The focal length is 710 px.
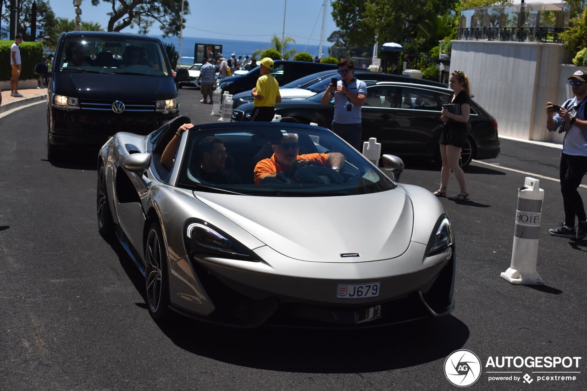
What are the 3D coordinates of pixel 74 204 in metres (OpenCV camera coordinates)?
(-2.51, 0.10, 8.21)

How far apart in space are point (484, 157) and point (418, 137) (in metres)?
1.35

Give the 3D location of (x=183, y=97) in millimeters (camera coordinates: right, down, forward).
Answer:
(-4485, -3973, 29078)

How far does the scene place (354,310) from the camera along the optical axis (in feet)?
13.3

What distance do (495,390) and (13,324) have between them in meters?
2.94

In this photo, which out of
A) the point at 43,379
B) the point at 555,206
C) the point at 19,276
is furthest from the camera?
the point at 555,206

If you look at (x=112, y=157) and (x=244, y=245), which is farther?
(x=112, y=157)

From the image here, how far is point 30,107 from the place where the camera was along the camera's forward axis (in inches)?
837

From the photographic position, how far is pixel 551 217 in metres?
9.12

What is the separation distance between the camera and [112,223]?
6.68 meters

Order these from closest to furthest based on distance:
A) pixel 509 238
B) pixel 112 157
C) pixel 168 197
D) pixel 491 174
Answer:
pixel 168 197 → pixel 112 157 → pixel 509 238 → pixel 491 174

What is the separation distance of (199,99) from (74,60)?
56.6 feet

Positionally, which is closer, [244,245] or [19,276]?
[244,245]

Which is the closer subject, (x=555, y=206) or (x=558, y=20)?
(x=555, y=206)

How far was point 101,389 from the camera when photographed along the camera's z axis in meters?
3.67

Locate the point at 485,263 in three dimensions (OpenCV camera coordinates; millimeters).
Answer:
(1756, 625, 6543)

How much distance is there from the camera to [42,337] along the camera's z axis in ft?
14.2

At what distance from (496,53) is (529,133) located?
322 cm

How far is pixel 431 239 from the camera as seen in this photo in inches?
176

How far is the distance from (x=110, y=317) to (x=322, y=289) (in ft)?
5.23

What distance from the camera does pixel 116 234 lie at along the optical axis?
643cm

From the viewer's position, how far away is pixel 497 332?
187 inches

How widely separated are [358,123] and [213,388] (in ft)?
22.5
